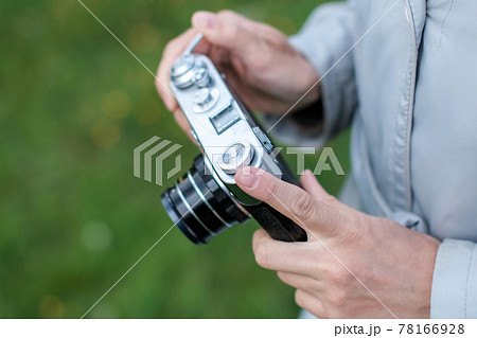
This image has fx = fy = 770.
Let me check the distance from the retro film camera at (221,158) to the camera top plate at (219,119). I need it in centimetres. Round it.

around 4 centimetres

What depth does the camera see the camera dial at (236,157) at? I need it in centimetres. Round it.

around 52 centimetres

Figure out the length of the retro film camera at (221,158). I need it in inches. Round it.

around 5 inches

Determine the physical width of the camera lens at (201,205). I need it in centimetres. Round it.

around 5 centimetres

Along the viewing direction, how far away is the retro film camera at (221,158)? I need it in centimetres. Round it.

around 53 centimetres

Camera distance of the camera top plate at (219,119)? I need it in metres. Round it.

around 0.55 metres

